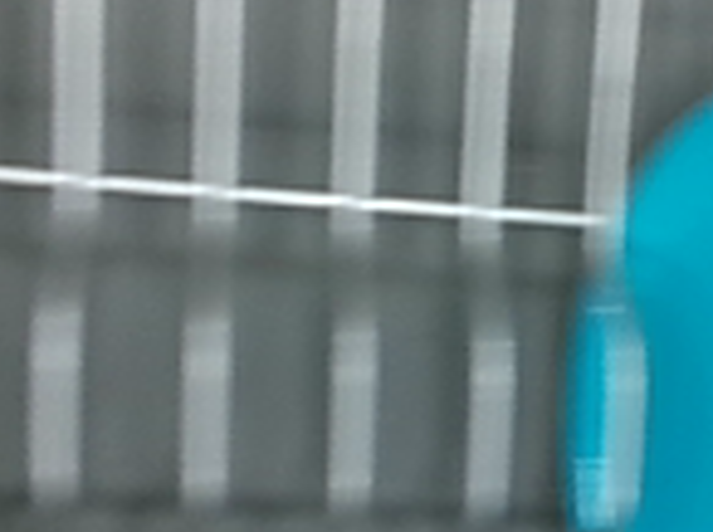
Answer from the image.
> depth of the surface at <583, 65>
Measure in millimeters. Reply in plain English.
The range from the camera to the surface at <583, 65> is 370 millimeters.
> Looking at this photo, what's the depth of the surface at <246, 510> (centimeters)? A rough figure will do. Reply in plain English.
The range from the camera to the surface at <246, 510> is 38 centimeters.
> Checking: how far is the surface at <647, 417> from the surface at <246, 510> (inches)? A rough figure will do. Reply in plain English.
The vector from the surface at <647, 417> to the surface at <246, 510> has a length of 4 inches.
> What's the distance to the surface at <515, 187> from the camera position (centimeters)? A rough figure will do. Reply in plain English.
From the viewpoint of this photo, the surface at <515, 187> is 37 centimeters away.
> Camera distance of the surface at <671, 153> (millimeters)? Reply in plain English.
From the lens, the surface at <671, 153> is about 335 millimeters away.
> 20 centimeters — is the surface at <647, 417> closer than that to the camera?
No.
